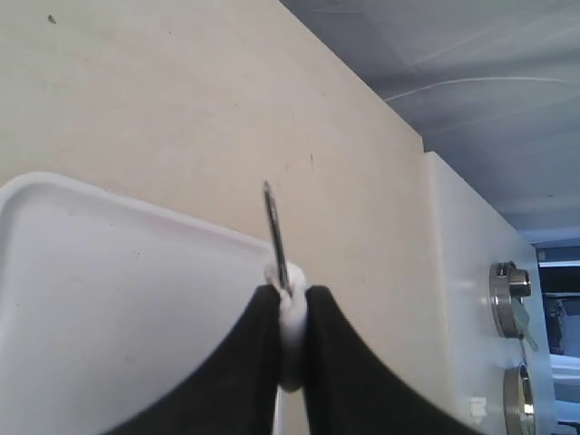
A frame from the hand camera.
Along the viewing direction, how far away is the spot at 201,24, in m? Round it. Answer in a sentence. In this image, the depth of the spot at 201,24 is roughly 0.41 m.
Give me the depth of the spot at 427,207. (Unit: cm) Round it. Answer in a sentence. Seen from the camera, the spot at 427,207 lies at a depth of 89 cm.
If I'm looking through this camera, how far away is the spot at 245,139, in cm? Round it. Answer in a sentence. Seen from the camera, the spot at 245,139 lies at a depth of 43 cm.
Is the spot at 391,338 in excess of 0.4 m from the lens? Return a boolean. true
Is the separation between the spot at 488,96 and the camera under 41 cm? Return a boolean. false
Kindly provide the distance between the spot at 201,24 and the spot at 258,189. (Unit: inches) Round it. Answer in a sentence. In the real scene, the spot at 201,24 and the spot at 258,189 are separated by 6 in, point to point.
